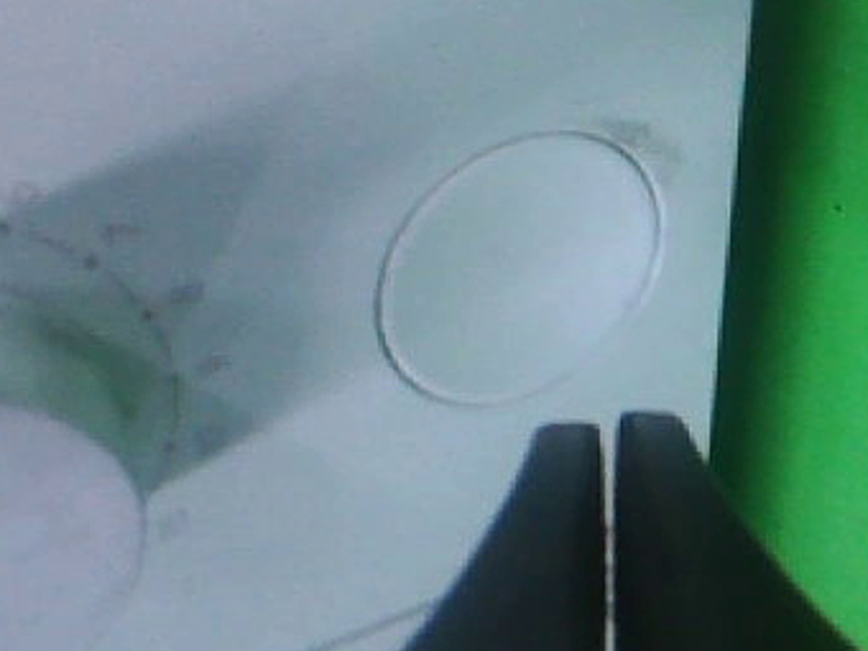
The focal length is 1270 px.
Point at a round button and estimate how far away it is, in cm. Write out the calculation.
Position in the image: (522, 266)
Endpoints: (398, 375), (639, 158)
Apparent size = sqrt((639 - 398)^2 + (375 - 158)^2) = 324 px
Physical size ≈ 3.5 cm
Depth = focal length * physical size / apparent size = 1270 * 3.5 / 324 = 13.7 cm
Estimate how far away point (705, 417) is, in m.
0.166
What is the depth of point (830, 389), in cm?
17.0
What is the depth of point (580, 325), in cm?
14.7
